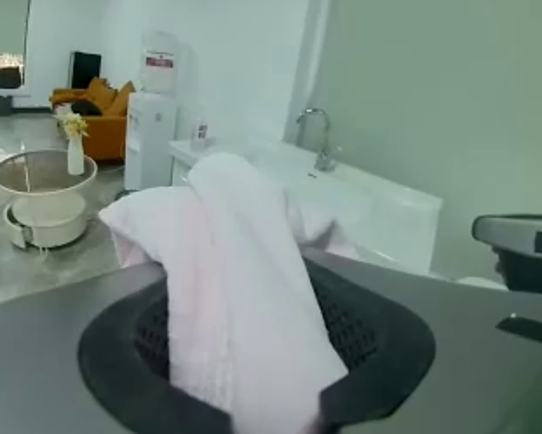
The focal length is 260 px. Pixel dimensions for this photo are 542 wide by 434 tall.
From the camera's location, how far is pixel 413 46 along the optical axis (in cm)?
92.8

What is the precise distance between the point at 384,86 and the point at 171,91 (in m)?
1.503

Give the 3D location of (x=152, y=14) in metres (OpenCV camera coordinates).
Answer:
(-1.124, -1.828, 1.797)

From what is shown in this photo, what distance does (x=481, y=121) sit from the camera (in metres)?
0.888

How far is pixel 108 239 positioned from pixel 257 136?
1129 mm

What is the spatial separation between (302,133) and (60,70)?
4.213 metres

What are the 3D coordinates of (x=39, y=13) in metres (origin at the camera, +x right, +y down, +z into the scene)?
(-3.525, -2.735, 2.216)

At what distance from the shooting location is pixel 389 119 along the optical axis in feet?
3.660

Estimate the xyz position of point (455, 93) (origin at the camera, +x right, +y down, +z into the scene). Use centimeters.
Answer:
(79.5, -45.4, 90.8)

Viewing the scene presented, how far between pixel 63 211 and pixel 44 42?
3.584 m

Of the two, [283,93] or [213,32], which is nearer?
[283,93]

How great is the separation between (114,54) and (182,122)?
190.4cm

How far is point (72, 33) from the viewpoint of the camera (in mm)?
2742

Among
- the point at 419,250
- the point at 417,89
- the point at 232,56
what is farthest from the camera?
the point at 232,56

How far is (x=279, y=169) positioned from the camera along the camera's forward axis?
3.959 ft

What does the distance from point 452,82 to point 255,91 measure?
0.988m

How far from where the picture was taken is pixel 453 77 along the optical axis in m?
0.889

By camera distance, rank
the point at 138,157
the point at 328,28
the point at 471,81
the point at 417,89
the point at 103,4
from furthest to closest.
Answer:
1. the point at 103,4
2. the point at 138,157
3. the point at 328,28
4. the point at 417,89
5. the point at 471,81

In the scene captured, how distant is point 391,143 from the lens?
1.147 meters

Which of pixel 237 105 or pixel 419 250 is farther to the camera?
pixel 237 105

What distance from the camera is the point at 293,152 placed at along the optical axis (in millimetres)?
1231

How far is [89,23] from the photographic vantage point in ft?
9.281

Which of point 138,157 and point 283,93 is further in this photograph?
point 138,157
